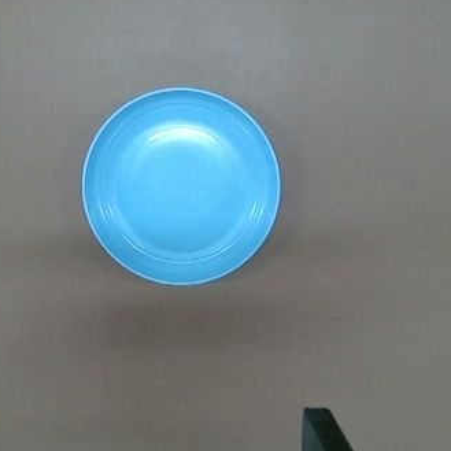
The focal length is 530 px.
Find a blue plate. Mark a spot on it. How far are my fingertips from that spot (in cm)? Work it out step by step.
Where the fingertips would meet: pixel (147, 419), depth ≈ 16.4 cm
Blue plate: pixel (181, 177), depth ≈ 54.6 cm
Forward = object depth − fingertip depth = 54.6 − 16.4 = 38.2 cm
Right of the fingertips ≈ 1.1 cm
Down from the fingertips ≈ -10.4 cm
Straight-line distance = √(forward² + right² + down²) = √(38.2² + 1.1² + (-10.4)²) = 39.6 cm
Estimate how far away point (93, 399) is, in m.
0.596
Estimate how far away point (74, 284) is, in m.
0.575
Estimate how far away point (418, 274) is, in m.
0.566
